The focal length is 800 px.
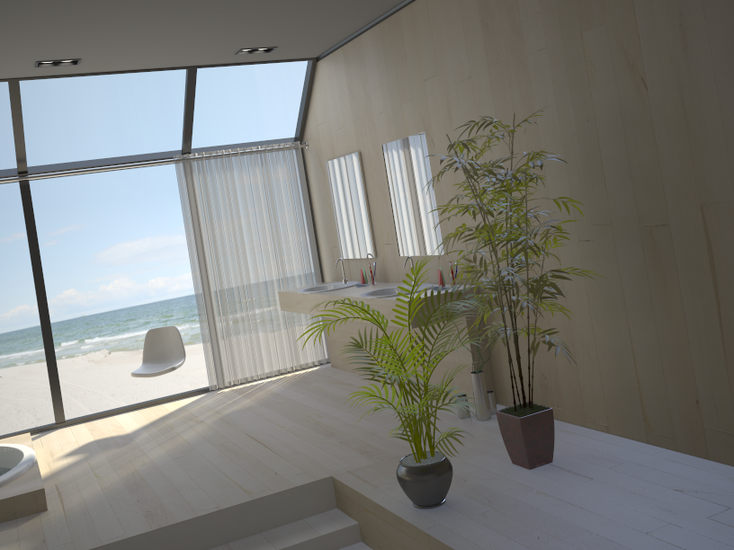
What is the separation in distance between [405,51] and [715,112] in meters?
2.59

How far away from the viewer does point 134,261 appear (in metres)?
16.6

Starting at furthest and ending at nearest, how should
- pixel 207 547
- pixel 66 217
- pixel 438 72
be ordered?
pixel 66 217, pixel 438 72, pixel 207 547

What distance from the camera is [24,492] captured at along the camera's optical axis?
4449 millimetres

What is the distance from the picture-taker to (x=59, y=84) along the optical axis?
16.0 meters

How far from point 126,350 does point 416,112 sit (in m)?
12.7

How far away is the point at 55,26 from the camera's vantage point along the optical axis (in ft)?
15.1

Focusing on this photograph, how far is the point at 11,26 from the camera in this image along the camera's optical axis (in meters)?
4.46

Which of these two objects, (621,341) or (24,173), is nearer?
(621,341)

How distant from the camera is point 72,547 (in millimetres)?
3866

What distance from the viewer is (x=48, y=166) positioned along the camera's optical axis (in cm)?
649

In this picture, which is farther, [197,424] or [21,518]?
[197,424]

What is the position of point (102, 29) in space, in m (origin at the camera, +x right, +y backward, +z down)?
(-1.66, -4.82, -1.54)

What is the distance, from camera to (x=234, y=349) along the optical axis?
23.1 feet

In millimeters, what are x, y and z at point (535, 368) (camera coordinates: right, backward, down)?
(998, -4841, 546)

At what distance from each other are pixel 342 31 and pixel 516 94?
199 centimetres

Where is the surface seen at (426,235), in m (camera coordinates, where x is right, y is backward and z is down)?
(0.43, -5.70, -0.28)

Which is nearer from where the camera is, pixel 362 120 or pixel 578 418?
pixel 578 418

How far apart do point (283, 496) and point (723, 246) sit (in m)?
2.45

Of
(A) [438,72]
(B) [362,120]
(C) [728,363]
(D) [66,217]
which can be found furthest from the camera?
(D) [66,217]

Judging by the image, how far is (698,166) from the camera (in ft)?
11.5

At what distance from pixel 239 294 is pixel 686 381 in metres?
4.18

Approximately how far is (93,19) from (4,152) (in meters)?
12.4
